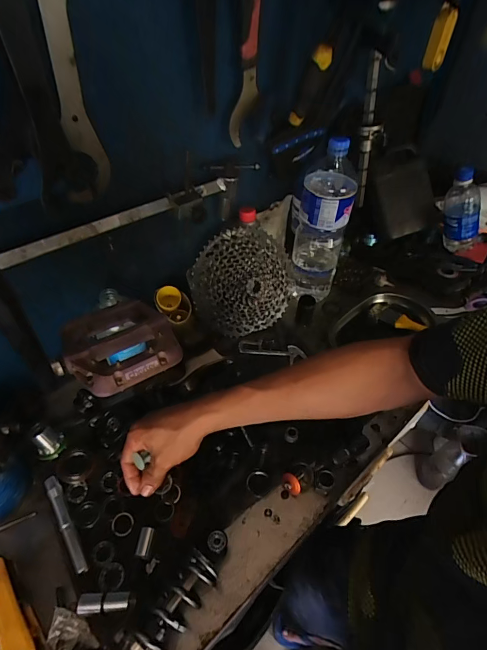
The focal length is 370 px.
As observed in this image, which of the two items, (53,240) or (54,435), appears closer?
(53,240)

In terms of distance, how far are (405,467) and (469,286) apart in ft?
2.823

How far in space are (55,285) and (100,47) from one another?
1.012ft

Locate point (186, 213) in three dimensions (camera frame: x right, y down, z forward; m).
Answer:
(-0.082, -0.160, 0.531)

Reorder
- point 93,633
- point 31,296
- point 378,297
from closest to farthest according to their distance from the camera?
point 93,633 < point 31,296 < point 378,297

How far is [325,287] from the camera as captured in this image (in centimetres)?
76.7

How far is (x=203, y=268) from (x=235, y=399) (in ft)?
0.937

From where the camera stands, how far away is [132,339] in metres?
0.348

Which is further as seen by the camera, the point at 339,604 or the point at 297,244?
the point at 297,244

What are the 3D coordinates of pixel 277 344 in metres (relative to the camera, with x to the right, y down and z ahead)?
(0.063, 0.036, 0.683)

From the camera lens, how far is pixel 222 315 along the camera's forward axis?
0.661 meters

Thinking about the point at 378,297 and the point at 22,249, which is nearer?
the point at 22,249

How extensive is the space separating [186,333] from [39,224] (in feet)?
1.011

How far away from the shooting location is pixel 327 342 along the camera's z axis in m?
0.688

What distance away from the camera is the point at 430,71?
0.884 m

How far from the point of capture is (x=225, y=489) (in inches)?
19.88

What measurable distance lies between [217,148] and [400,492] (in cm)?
131.1

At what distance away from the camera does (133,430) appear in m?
0.447

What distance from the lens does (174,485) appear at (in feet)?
1.663

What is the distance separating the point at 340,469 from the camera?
523 mm

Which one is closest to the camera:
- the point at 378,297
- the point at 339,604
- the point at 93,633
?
the point at 93,633

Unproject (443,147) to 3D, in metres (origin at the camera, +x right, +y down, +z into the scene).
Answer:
(0.568, -0.505, 1.047)

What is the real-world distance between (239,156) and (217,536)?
22.04 inches
